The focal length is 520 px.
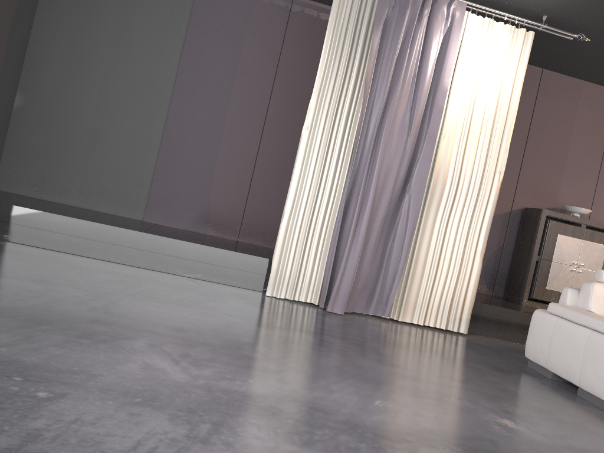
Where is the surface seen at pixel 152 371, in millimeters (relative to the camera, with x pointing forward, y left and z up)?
(2189, 626, -717)

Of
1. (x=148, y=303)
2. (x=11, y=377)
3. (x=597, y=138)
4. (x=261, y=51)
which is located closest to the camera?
(x=11, y=377)

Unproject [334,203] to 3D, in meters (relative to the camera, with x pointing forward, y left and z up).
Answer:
(4.56, -0.29, -0.03)

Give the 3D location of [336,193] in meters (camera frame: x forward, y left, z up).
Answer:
(4.56, -0.30, 0.06)

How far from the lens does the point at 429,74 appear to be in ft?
14.7

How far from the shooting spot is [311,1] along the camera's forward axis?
5.63 meters

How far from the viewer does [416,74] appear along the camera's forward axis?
4.49m

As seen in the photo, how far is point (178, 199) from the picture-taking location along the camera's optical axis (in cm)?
547

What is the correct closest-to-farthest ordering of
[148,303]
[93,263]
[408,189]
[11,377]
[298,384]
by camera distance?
[11,377]
[298,384]
[148,303]
[93,263]
[408,189]

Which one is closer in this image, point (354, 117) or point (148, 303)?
point (148, 303)

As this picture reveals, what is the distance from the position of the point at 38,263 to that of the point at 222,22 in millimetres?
3107

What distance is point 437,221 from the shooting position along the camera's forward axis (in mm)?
4700

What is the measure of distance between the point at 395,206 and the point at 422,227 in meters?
0.33

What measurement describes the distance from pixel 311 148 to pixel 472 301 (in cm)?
202

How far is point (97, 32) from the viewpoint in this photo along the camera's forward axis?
17.5 feet

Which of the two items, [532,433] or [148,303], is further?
[148,303]

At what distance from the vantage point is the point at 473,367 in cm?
359

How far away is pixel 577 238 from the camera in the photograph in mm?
5736

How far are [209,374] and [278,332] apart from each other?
3.40ft

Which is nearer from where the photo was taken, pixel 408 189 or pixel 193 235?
pixel 408 189

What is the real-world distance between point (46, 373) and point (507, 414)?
2201mm

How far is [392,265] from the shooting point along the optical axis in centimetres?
451

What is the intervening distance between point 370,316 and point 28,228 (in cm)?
299
